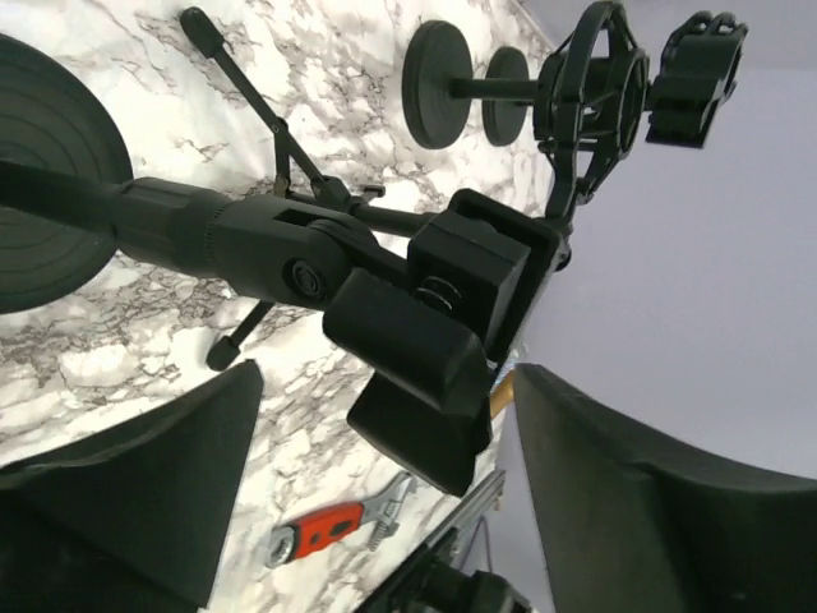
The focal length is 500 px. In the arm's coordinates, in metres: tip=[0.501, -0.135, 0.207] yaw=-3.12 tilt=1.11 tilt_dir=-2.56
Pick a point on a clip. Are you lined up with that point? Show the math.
Clip: pixel (428, 335)
Where the gripper would land if it went straight down: (83, 285)
Gap right in the image ≈ -0.025 m (measured in the arm's xy plane; from this camera angle, the point appears right of the landing spot)
Gap up in the image ≈ 0.029 m (measured in the arm's xy plane; from this camera angle, the point appears below the landing spot)
Image right, in the arm's axes = (cos(yaw), sin(yaw)) = (cos(-3.12), sin(-3.12)) = (-1.000, -0.022)
Image up, in the arm's axes = (-sin(yaw), cos(yaw)) = (0.022, -1.000)
Move = gap right × image right + gap up × image up = -0.025 × (-1.000, -0.022) + 0.029 × (0.022, -1.000) = (0.026, -0.028) m
Target = tip + move = (0.501, -0.135) + (0.026, -0.028) = (0.527, -0.163) m
Distance to move = √(0.026² + (-0.028)²) = 0.038 m
Lined up (within 0.02 m)? 0.038 ≥ 0.02, so no
